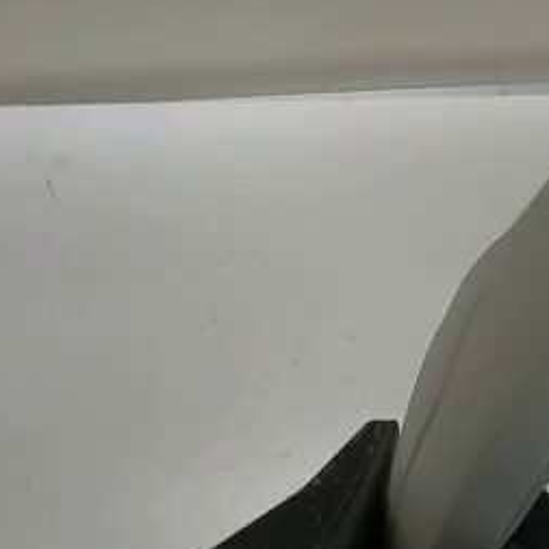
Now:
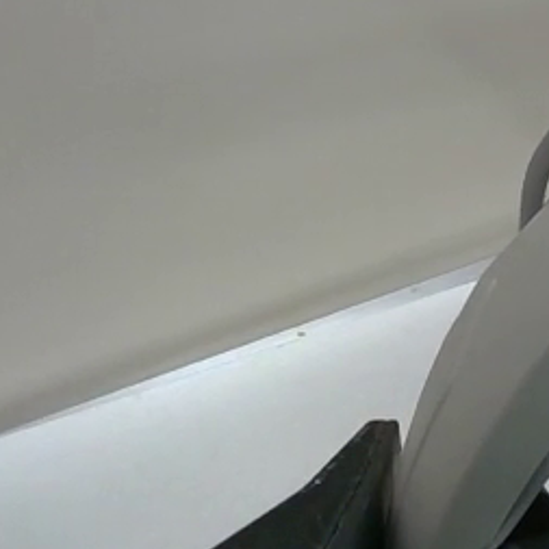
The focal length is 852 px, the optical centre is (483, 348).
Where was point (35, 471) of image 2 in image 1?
[248, 145]
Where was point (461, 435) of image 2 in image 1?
moved
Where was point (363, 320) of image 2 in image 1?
out of view
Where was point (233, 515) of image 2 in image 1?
[430, 246]
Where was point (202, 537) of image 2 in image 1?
[399, 257]
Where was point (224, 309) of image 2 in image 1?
[459, 37]
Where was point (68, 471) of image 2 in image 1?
[279, 155]
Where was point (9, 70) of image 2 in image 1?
out of view
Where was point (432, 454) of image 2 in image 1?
moved
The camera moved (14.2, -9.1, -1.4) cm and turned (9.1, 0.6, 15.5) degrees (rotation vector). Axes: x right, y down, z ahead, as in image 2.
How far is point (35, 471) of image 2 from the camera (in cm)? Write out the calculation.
In image 1: (248, 145)
Lens distortion: small
Without the rotation = (248, 145) rotated by (-9.1, -0.6, -15.5) degrees = (216, 351)
Shift in x = 216 - 35 = 181 px
Pixels from centre = 216 - 483 = -267 px
Depth = (focal length · move right - pixels from centre · move ahead) / shift = (852 · 14.2 - (-267) · (-1.4)) / 181 = (12098.4 - 373.8) / 181 = 11724.6 / 181 = 64.8 cm
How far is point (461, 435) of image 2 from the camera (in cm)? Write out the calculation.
In image 1: it moved, so can't triangulate
Depth ≈ 8.8 cm
